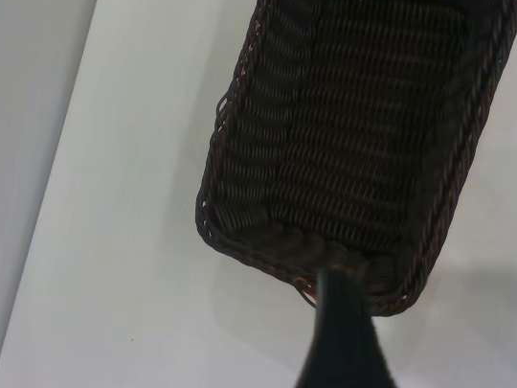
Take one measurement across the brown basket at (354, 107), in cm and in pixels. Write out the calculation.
Actual size ≈ 21.6 cm
Edge pixels: (239, 58), (477, 140)
Apparent size = √((477 − 239)² + (140 − 58)²) = 252 px
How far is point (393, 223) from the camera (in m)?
0.549
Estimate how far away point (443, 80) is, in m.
0.554
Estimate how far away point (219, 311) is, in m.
0.621
